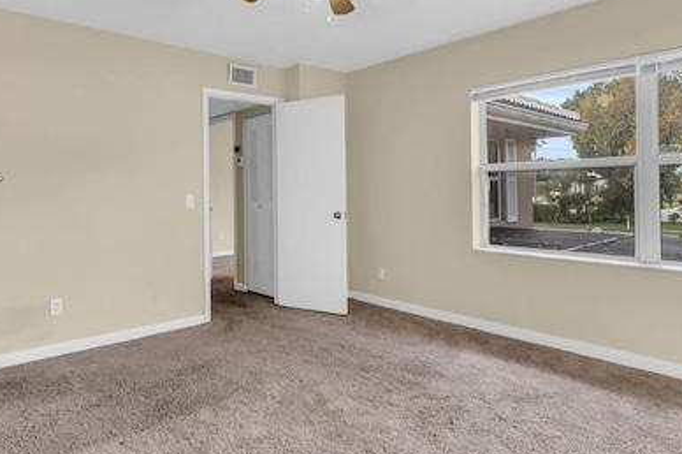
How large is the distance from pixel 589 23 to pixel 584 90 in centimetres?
48

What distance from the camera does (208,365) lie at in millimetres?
3319

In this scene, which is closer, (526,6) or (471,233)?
(526,6)

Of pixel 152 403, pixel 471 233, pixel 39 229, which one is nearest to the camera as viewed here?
pixel 152 403

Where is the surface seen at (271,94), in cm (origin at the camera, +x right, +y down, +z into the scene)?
(-72, -140, 468)

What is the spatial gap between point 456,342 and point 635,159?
72.9 inches

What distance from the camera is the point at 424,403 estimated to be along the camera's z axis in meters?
2.74

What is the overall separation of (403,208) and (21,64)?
3382 mm

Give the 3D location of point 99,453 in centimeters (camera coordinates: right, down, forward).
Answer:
(-112, 103, 227)

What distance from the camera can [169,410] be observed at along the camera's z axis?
267 centimetres

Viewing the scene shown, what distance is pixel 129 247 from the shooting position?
3826 mm

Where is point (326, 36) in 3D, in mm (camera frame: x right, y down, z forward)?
(-124, -1633, 3765)

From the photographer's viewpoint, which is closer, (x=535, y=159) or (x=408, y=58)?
(x=535, y=159)

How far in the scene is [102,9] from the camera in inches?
123

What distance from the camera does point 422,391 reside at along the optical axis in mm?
2891

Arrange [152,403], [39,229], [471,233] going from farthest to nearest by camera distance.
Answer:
[471,233] → [39,229] → [152,403]

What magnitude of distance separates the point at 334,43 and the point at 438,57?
98 centimetres

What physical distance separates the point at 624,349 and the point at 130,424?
10.2 ft

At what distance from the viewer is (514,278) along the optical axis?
379 centimetres

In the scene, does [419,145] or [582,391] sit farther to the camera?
[419,145]

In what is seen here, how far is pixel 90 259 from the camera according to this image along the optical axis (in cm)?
363

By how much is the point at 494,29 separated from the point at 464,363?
103 inches

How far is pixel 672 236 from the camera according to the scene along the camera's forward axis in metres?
3.08
